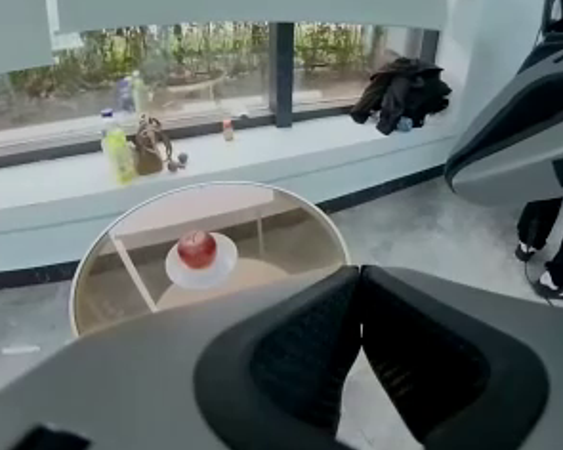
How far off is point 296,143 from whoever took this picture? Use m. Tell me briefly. Somewhere near 1.38 m.
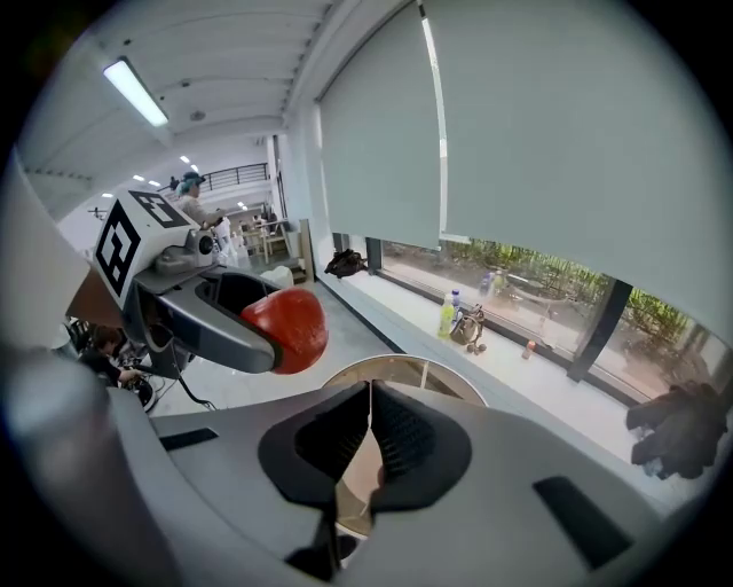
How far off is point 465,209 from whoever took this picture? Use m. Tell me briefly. Somewhere near 0.83 m.
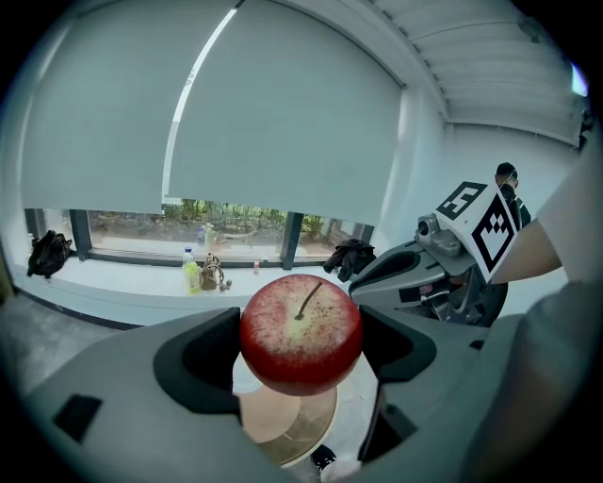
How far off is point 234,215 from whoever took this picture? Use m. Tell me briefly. Somewhere near 1.12 m.
